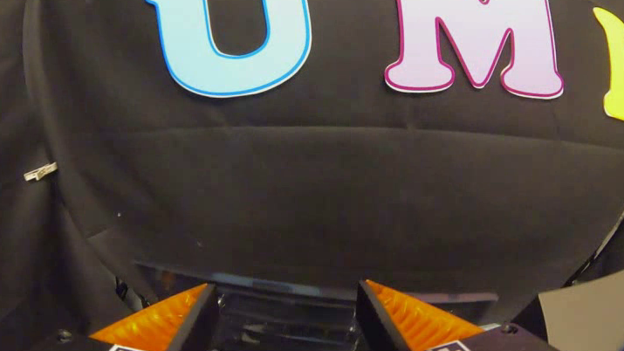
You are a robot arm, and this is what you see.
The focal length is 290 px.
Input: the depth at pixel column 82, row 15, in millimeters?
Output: Looks like 398 mm.
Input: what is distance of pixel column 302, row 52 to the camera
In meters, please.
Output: The depth is 0.412 m.
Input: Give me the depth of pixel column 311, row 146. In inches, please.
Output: Estimated at 19.1 in.
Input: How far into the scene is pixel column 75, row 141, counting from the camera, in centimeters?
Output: 56.7 cm.
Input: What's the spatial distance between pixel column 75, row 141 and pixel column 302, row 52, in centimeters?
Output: It comes to 64.5 cm.
